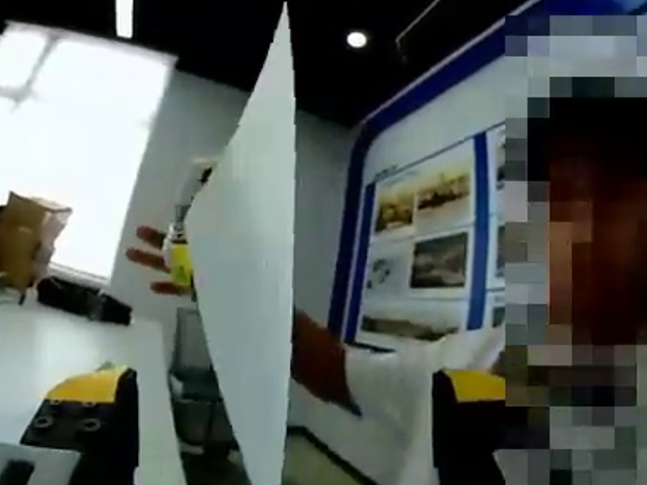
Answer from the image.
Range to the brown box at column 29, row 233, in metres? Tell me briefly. 1.20 m from the camera.
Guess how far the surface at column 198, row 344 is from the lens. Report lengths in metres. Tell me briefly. Roughly 1.59 m.
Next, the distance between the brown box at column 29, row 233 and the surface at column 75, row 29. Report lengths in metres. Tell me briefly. Estimated: 2.21 m.
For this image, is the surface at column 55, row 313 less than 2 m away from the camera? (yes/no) yes
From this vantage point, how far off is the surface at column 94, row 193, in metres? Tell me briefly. That's 2.10 m.
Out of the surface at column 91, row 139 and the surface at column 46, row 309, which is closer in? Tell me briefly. That's the surface at column 46, row 309.
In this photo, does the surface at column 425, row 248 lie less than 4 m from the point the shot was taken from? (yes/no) yes
